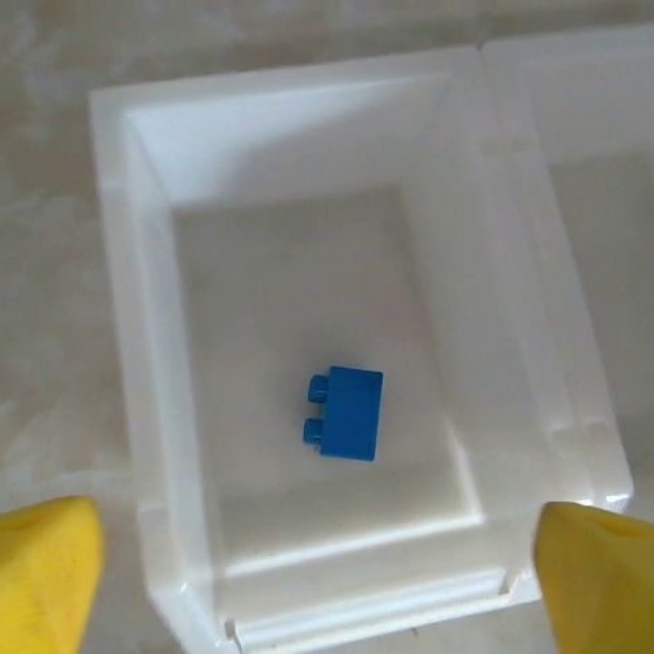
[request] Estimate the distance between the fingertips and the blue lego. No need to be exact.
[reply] 9 cm
